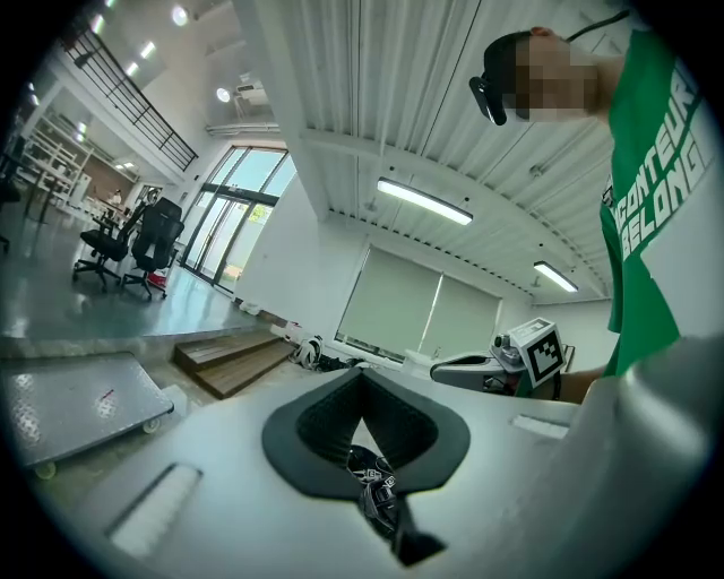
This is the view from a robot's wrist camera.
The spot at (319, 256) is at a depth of 11 ft.
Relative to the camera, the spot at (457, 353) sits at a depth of 11 ft.
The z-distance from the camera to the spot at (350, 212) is 11 ft.
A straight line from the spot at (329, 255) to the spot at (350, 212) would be 3 ft long.
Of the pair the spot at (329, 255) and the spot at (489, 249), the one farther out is the spot at (329, 255).
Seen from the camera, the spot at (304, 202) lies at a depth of 12 ft.
